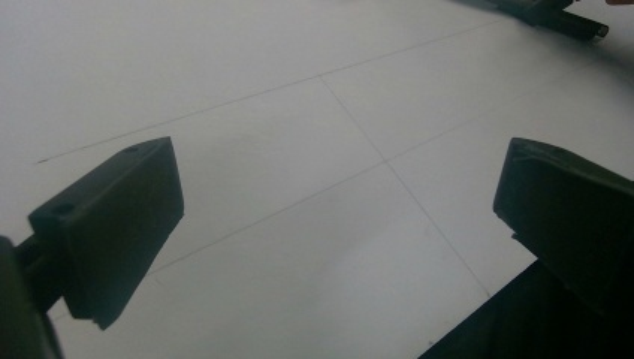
> Please identify which of the point at (190, 210) and the point at (411, 201) is nearest the camera.
the point at (190, 210)
> Where along the depth axis is the point at (446, 53), counting from the camera?
0.310 m
> distance camera the point at (555, 240)
0.071 m
> What's the depth to the point at (580, 253)?
0.066 m
> The point at (558, 183) nearer to the lens than the point at (263, 231)?
yes
> Report the point-to-point distance between the point at (446, 53) and the point at (263, 231).
0.248 m
